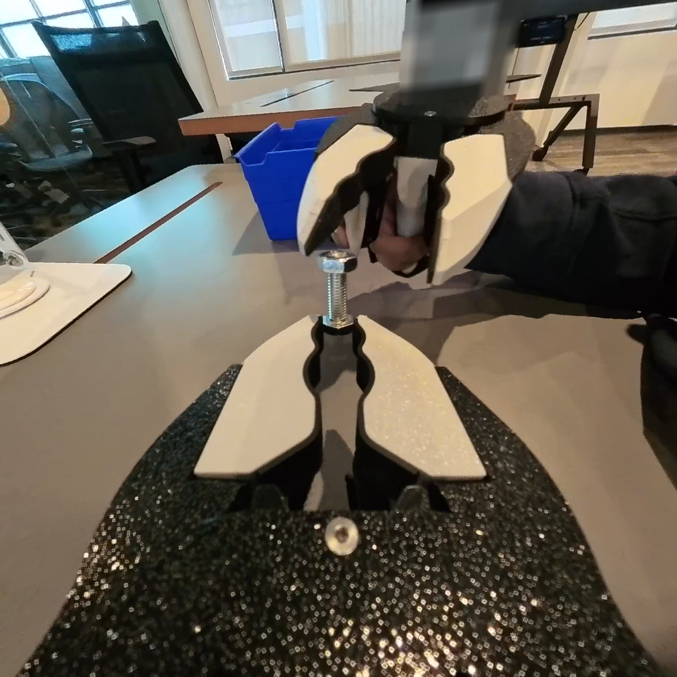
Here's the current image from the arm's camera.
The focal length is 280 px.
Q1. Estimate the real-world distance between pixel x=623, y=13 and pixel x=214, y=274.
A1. 434.0 cm

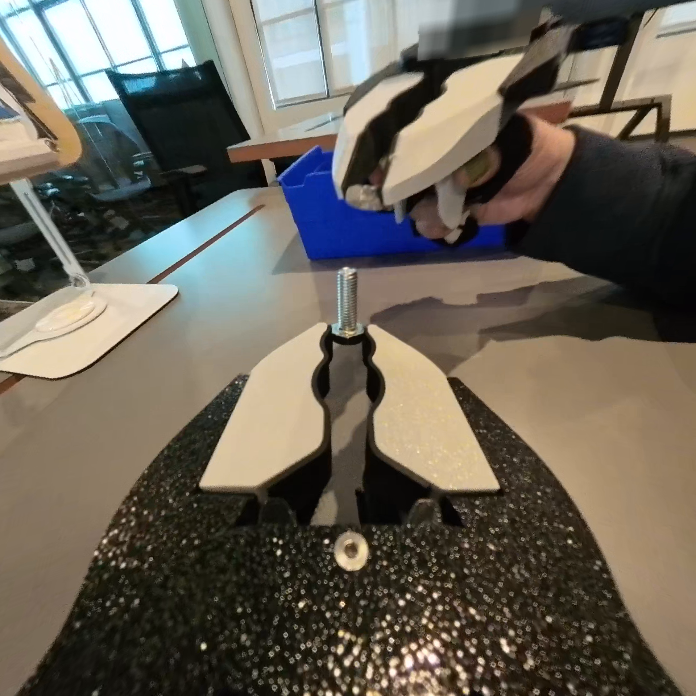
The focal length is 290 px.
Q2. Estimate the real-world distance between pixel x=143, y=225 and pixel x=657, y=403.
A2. 368.9 cm

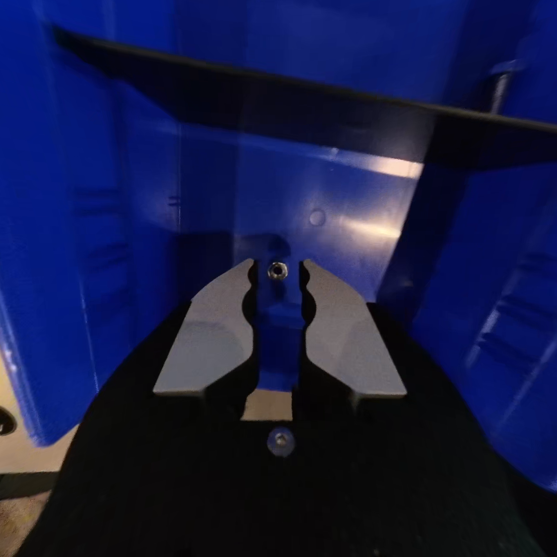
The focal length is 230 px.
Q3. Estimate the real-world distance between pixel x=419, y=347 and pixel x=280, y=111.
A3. 11.2 cm

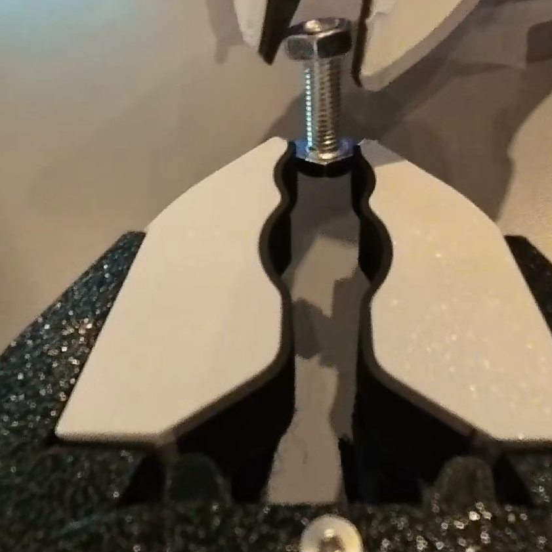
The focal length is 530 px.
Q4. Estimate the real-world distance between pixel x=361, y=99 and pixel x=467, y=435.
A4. 17.6 cm

